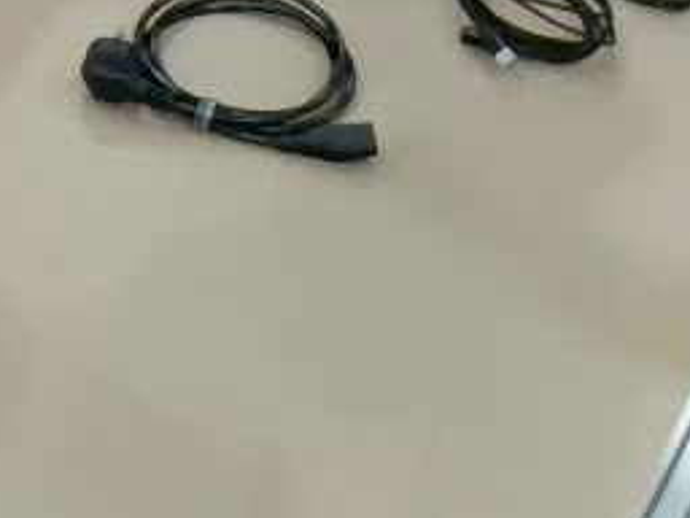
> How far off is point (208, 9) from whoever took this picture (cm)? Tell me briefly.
From the viewpoint of this photo, point (208, 9) is 70.0 cm away.
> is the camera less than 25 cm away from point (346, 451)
no
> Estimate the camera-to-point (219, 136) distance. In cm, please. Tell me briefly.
Relative to the camera, point (219, 136) sits at a depth of 62.2 cm.
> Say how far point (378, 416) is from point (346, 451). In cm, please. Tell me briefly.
A string stretched from point (378, 416) to point (346, 451) would measure 2.9 cm.
